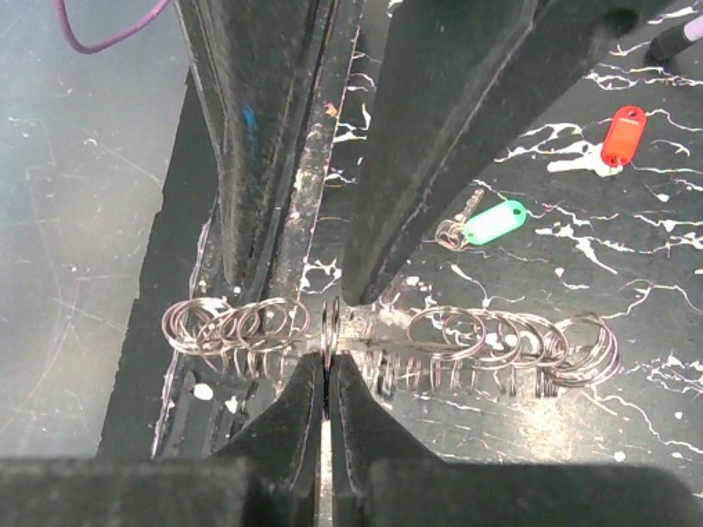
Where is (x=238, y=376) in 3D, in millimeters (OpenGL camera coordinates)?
(-95, -96, -450)

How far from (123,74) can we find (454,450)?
1.519ft

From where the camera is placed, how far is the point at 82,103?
1.768ft

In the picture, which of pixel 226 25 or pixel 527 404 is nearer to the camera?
pixel 226 25

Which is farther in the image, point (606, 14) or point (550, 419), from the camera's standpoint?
point (550, 419)

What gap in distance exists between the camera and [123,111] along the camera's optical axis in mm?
526

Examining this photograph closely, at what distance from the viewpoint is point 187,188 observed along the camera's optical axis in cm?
49.2

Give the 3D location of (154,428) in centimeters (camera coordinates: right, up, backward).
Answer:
(-17.0, -14.2, -45.3)

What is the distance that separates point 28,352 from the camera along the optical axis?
495mm

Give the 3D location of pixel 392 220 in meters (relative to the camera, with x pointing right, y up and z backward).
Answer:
(0.009, 0.009, -0.118)

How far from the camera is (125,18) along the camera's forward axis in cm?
54.7

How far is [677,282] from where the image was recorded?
0.390m

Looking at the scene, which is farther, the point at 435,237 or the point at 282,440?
the point at 435,237

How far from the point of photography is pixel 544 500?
0.031m

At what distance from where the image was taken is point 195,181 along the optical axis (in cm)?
49.2

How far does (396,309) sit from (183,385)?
19.5cm

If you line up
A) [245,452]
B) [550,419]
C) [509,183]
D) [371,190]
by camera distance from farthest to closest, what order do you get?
[509,183] > [550,419] > [371,190] > [245,452]

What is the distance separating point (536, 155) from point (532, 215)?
48 millimetres

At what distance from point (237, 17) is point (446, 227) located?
0.364 m

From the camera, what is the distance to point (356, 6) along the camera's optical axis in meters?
0.492

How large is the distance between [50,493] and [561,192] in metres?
0.433

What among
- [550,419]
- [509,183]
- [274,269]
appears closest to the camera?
[550,419]

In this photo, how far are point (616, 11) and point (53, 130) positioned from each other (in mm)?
576
